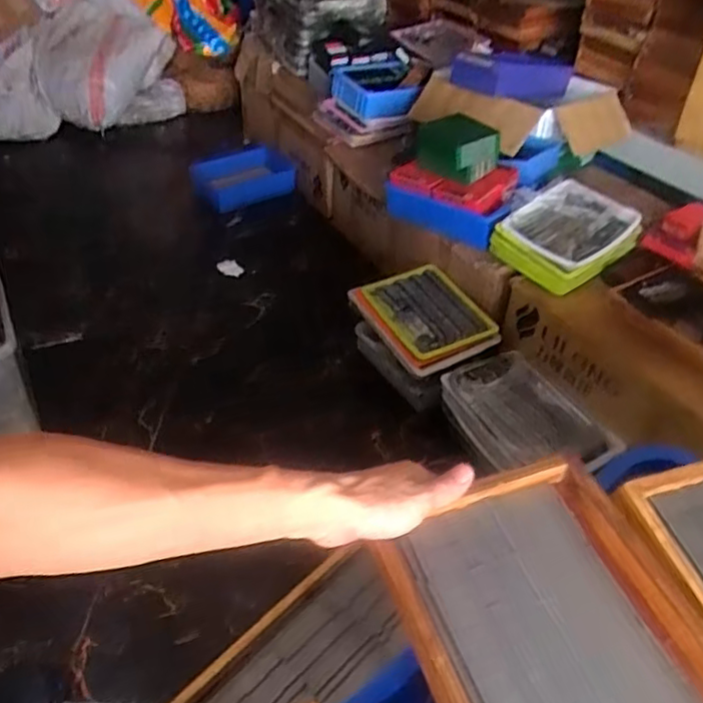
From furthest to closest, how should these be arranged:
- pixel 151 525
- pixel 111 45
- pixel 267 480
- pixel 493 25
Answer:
pixel 111 45 → pixel 493 25 → pixel 267 480 → pixel 151 525

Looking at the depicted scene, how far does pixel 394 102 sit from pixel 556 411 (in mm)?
998

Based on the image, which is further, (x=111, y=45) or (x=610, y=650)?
(x=111, y=45)

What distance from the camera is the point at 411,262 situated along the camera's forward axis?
1.559 metres

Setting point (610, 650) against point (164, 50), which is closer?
point (610, 650)

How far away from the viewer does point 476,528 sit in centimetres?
51.1

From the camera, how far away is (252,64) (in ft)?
6.876

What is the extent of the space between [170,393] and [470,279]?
723mm

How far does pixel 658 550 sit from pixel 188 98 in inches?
105.14

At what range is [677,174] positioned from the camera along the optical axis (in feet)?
5.195

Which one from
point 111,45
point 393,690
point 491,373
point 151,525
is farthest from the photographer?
point 111,45

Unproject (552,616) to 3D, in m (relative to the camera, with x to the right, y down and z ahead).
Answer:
(0.149, 0.197, 0.472)

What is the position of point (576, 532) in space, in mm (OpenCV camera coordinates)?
(181, 146, 512)

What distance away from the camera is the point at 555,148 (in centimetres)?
152.8

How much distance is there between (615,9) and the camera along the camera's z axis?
1.552m

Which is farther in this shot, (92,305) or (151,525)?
(92,305)

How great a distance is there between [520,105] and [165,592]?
129.9 centimetres

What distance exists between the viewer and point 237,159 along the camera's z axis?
2.107 meters

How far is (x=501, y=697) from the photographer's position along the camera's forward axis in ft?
1.426

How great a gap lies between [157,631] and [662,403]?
3.064 feet

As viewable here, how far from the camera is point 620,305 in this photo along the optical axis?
1.204 metres

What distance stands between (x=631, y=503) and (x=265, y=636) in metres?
0.488

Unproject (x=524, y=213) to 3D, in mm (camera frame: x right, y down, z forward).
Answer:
(366, -291, 1345)
